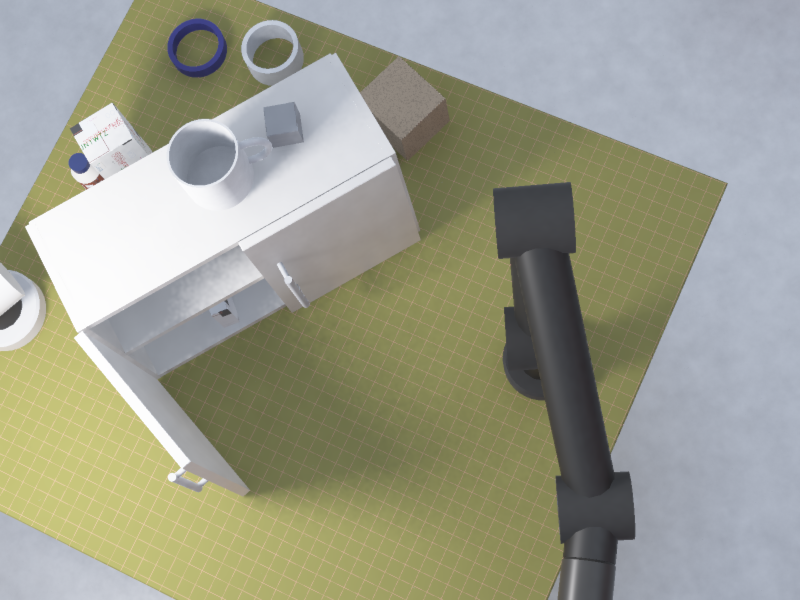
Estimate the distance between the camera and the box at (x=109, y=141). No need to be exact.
1.9 meters
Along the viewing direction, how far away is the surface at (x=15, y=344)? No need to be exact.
2.0 meters
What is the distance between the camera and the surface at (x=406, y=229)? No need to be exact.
1.9 meters
